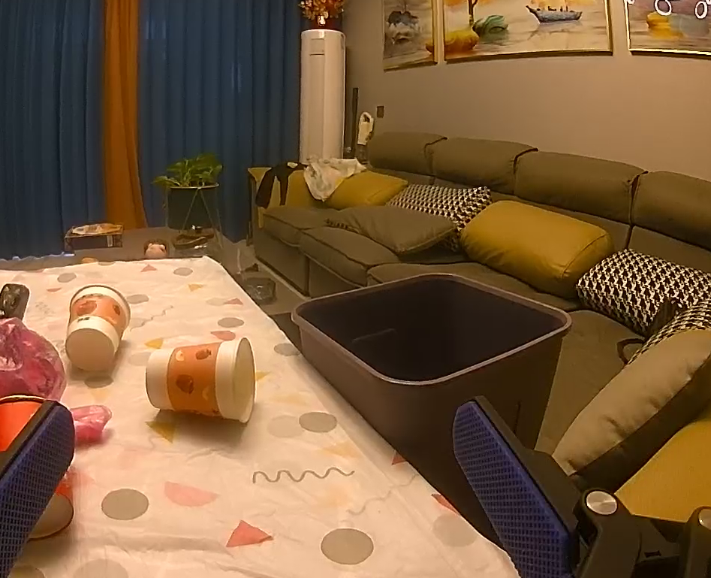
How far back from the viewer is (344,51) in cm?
327.8

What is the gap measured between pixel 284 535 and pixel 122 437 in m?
0.157

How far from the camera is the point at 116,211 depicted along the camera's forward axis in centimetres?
295.2

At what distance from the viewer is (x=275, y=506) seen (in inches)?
10.88

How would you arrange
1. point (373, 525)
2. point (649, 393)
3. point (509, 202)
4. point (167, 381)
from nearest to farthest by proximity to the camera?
point (373, 525) → point (167, 381) → point (649, 393) → point (509, 202)

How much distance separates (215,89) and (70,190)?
130.8 centimetres

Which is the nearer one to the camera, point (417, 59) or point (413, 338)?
point (413, 338)

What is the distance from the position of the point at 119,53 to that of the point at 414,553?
3.438 metres

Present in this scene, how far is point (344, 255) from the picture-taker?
1.941m

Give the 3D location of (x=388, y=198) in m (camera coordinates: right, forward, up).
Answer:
(0.186, 2.485, 0.483)

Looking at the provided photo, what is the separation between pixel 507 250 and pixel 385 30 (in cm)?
213.4

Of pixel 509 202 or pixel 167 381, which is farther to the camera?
pixel 509 202

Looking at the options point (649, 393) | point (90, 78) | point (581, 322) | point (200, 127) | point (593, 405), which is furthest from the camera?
point (200, 127)

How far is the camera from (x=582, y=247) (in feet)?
5.009

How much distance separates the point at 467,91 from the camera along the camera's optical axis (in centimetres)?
246.4

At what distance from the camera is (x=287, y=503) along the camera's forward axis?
11.06 inches

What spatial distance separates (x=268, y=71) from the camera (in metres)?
3.277

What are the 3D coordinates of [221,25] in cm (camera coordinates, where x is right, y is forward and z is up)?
(-92.4, 297.2, 198.6)

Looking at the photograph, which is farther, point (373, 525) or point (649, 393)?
point (649, 393)

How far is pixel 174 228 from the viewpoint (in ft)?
4.769

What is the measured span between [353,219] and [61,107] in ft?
7.224

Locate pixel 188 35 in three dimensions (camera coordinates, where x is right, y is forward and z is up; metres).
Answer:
(-1.149, 2.877, 1.870)

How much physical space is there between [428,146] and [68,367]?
2.480 meters
